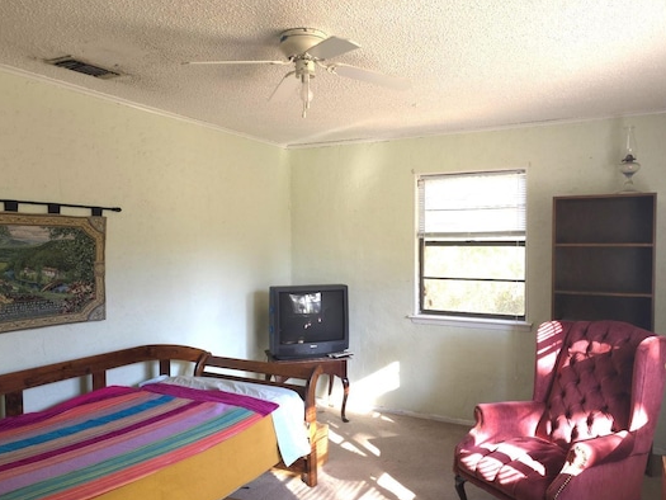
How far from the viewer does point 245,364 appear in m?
3.57

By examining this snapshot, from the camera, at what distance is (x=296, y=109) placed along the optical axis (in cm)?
373

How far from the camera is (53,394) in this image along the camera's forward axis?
10.2ft

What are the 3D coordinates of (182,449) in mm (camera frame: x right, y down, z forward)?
(-711, 942, 2465)

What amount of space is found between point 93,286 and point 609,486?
3.06 meters

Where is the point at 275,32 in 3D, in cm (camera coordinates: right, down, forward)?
(-25, -97, 236)

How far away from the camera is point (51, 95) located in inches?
122

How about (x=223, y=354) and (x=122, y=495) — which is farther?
(x=223, y=354)

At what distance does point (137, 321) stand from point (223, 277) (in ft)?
3.01

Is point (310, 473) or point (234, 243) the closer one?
point (310, 473)

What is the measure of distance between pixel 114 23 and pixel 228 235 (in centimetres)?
230

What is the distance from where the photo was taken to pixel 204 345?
420 cm

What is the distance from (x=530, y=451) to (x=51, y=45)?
3.15 metres

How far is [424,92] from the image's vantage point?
3.27m

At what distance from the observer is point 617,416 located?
275 centimetres

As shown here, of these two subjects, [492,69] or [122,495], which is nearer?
[122,495]

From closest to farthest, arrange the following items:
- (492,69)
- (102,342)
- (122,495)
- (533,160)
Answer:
(122,495)
(492,69)
(102,342)
(533,160)

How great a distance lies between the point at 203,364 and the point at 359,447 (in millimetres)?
1296

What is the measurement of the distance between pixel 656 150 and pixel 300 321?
294 centimetres

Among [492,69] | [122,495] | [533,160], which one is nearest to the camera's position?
[122,495]

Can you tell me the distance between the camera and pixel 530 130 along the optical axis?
4.07m

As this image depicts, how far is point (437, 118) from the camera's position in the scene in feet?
12.9

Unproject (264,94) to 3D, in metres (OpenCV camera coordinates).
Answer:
(-0.43, -0.98, 3.33)
